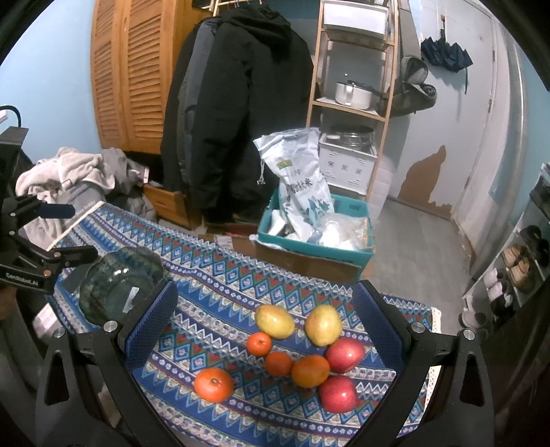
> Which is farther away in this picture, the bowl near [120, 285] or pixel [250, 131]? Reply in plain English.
In this photo, of the bowl near [120, 285] and pixel [250, 131], the more distant one is pixel [250, 131].
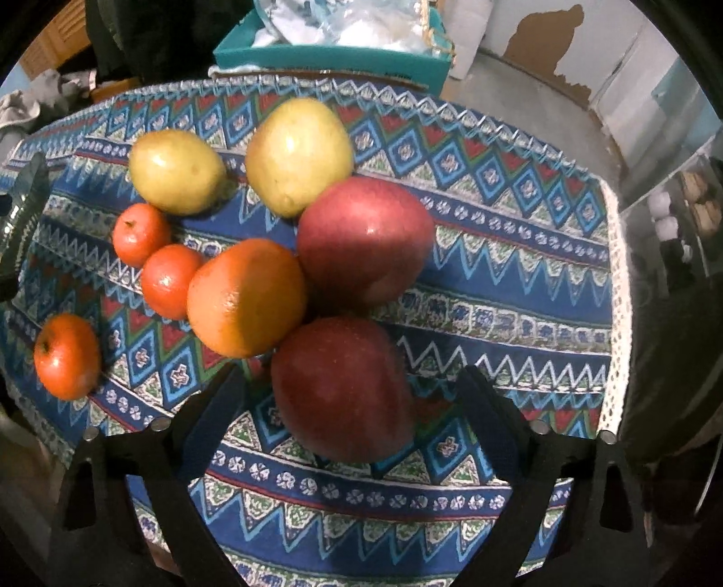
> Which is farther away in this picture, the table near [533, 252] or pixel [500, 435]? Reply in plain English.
In this photo, of the table near [533, 252] and pixel [500, 435], the more distant one is the table near [533, 252].
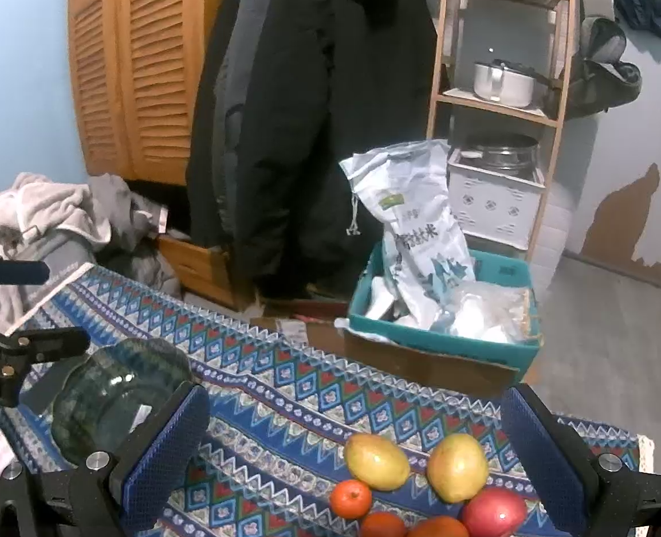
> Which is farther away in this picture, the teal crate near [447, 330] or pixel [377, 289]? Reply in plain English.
In this photo, of the teal crate near [447, 330] and pixel [377, 289], the more distant one is pixel [377, 289].
